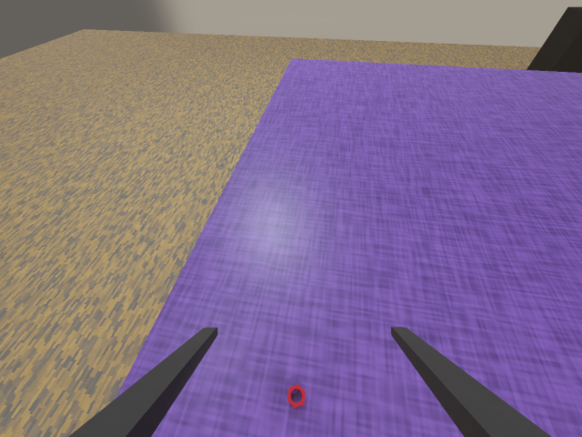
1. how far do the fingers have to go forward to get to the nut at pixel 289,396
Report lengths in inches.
Around 4.0 in forward.
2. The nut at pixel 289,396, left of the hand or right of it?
Easy: left.
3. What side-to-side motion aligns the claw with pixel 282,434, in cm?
1.8 cm left.
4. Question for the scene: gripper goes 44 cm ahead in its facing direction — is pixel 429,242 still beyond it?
Nope.
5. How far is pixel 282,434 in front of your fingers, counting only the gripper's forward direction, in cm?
Approx. 9.0 cm.
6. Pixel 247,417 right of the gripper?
Nope.
